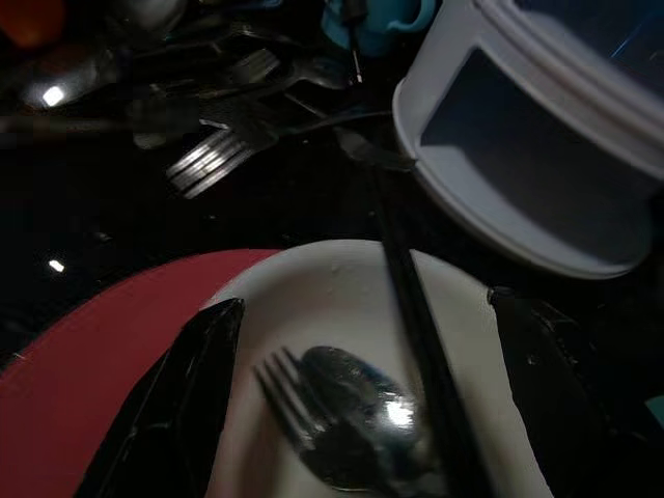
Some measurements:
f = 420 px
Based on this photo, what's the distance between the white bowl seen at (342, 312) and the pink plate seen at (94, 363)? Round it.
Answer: 4 inches
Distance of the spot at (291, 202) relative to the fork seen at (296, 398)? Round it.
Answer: 5 inches
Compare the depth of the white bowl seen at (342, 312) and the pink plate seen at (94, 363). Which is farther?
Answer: The white bowl
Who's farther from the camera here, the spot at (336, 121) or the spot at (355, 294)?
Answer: The spot at (336, 121)
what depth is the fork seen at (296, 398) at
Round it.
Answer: 6 inches
